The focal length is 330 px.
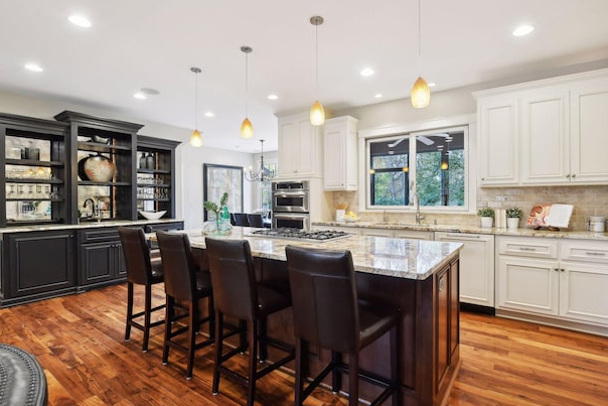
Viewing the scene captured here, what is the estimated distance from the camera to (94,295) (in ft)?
14.8

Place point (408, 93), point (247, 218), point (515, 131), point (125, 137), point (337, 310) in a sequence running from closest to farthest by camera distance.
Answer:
point (337, 310) → point (515, 131) → point (408, 93) → point (125, 137) → point (247, 218)

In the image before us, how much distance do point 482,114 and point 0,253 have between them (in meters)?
6.07

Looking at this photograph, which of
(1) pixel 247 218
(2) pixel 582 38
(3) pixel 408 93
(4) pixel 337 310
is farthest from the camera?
(1) pixel 247 218

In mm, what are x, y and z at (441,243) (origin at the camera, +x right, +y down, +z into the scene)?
(1102, 322, 2613)

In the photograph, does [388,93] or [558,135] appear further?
[388,93]

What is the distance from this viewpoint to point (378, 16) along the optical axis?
2605 millimetres

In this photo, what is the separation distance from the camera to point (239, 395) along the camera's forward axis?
7.23ft

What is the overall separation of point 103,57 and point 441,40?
11.0 ft

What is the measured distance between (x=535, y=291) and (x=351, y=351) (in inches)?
106

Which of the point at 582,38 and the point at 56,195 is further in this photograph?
the point at 56,195

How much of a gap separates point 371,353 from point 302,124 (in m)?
3.81

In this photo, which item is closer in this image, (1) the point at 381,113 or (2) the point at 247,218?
(1) the point at 381,113

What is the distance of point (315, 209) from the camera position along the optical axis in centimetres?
503

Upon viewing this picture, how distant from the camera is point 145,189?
5.94 meters

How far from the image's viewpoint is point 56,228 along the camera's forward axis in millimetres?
4364

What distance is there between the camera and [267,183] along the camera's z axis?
32.8 ft

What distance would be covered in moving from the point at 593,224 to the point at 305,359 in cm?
324

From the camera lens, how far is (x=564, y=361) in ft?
8.44

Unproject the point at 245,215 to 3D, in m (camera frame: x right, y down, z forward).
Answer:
(-1.29, 0.26, 7.25)

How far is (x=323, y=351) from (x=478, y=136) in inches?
120

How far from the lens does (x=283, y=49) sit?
3.19 meters

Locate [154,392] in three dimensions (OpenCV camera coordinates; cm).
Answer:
(-101, 127, 225)
